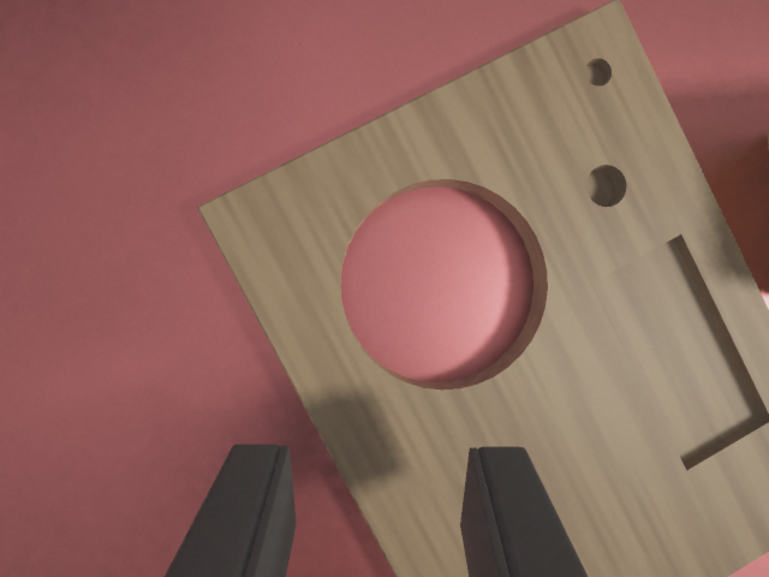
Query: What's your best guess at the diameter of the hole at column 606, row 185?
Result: 0.4 inches
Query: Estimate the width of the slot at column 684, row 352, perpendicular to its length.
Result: 1.0 inches
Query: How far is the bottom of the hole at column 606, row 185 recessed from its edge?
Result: 0.2 inches
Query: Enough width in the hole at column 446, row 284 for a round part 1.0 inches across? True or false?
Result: true
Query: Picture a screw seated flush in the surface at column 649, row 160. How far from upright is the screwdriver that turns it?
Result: 0°
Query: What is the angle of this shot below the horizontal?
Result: 85°
